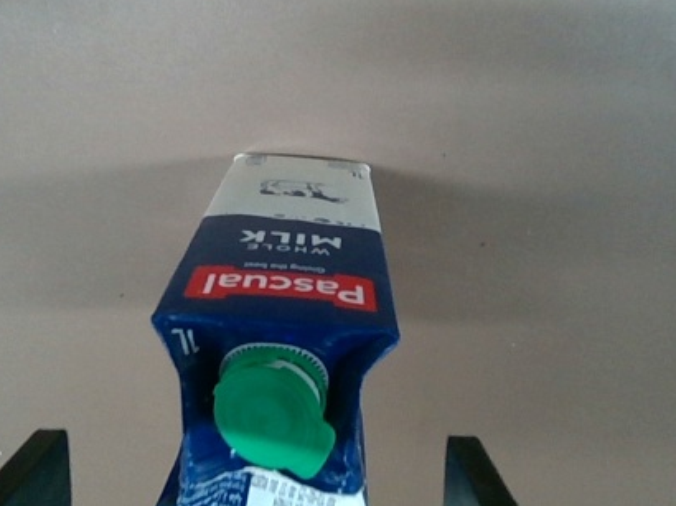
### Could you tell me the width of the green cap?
0.029 m

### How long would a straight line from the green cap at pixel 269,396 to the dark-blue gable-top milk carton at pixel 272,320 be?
0.021 m

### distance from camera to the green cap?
0.169 m

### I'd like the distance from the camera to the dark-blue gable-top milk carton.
0.178 m

